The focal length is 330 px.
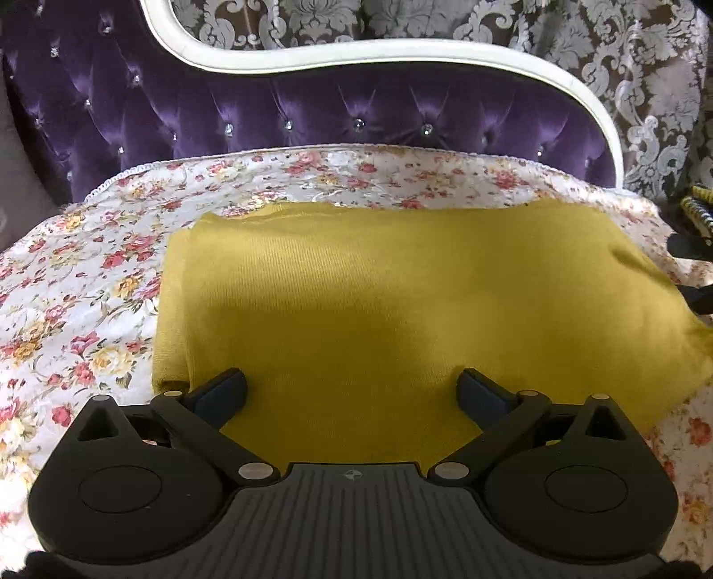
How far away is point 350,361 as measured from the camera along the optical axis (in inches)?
5.68

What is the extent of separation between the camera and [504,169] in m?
0.380

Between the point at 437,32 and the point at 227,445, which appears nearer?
the point at 227,445

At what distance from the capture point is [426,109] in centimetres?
39.3

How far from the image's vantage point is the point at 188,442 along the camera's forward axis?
0.221 feet

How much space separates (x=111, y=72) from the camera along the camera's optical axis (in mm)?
320

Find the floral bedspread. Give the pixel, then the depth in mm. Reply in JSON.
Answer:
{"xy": [80, 285], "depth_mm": 199}

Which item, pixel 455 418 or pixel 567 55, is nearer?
pixel 455 418

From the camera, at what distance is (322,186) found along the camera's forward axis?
0.320m

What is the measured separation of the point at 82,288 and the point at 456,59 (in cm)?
52.1

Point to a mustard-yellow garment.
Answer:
[379,303]

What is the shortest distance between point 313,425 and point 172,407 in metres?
0.059

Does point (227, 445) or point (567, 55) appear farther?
point (567, 55)

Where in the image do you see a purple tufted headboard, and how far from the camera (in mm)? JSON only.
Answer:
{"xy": [311, 106], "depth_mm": 403}

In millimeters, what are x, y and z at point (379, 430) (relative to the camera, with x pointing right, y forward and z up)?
(11, 125, -53)

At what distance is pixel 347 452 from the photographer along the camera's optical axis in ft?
0.391

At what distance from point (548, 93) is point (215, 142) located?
1.685 feet

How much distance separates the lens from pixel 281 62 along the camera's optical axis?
386 millimetres

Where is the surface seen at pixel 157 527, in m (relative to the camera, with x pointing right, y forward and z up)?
(-0.033, 0.039, -0.039)

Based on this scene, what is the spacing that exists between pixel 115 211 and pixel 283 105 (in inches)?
10.47
